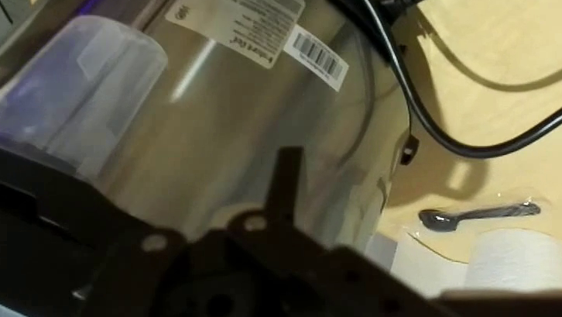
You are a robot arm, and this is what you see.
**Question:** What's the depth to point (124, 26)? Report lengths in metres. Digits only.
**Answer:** 0.270

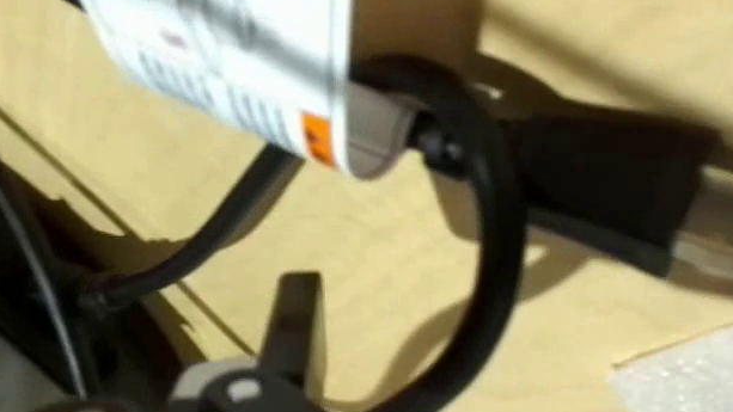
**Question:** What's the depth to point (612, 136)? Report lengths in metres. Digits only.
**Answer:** 0.143

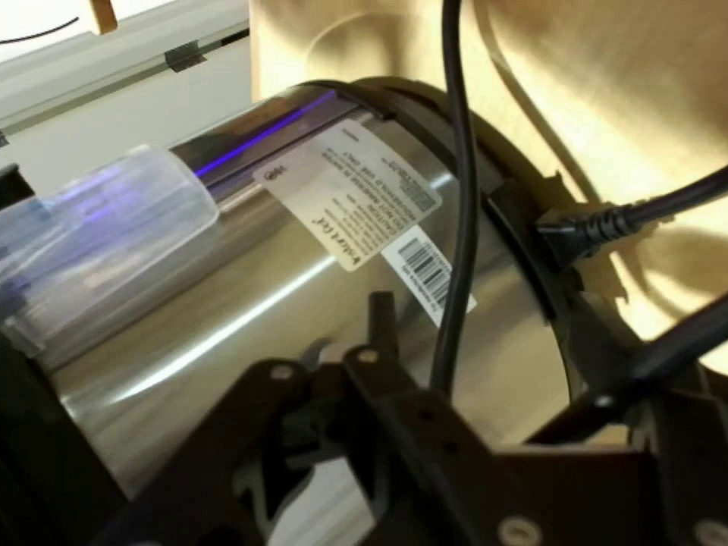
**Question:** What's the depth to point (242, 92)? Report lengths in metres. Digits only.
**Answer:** 1.952

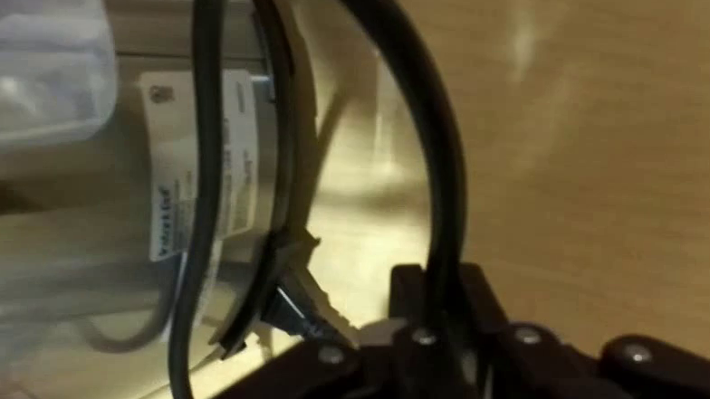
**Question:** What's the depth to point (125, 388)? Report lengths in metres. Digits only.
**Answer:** 0.255

